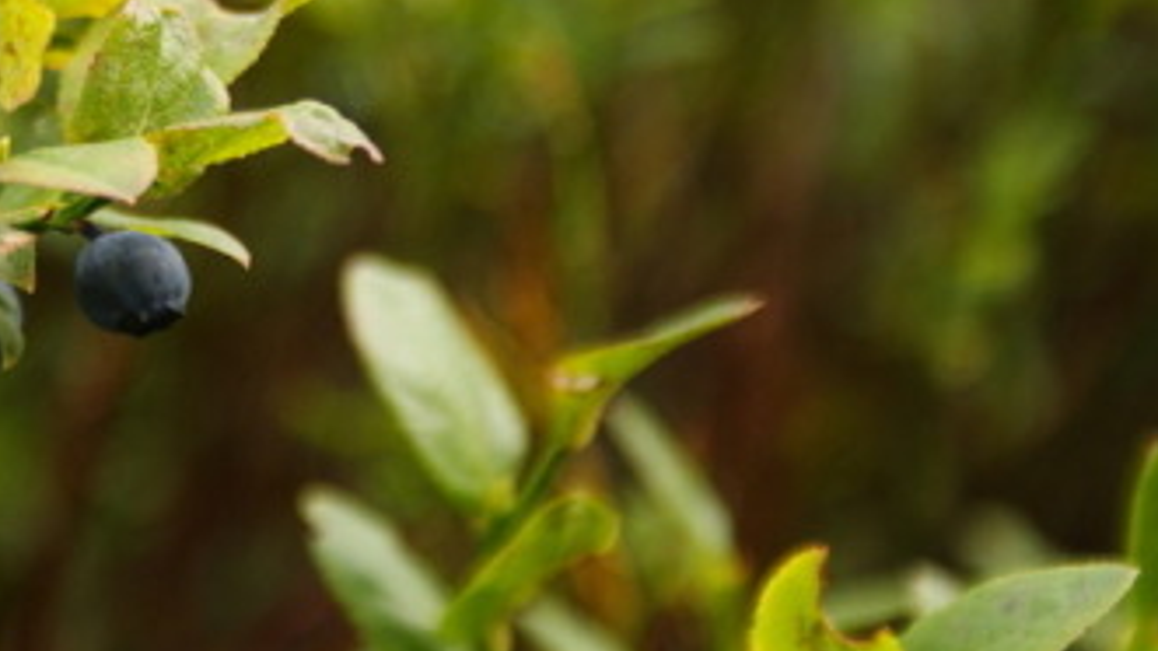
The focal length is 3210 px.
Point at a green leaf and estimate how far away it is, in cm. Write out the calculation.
Pixel: (435, 383)
Edge pixels: (362, 257), (509, 505)
Apparent size = sqrt((509 - 362)**2 + (505 - 257)**2) = 288 px
Physical size ~ 2.2 cm
Depth = focal length * physical size / apparent size = 3210 * 2.2 / 288 = 24.5 cm
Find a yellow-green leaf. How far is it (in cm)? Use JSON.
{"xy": [12, 8], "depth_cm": 19.0}
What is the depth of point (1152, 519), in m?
0.221
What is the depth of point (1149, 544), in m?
0.221
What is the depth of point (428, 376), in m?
0.240
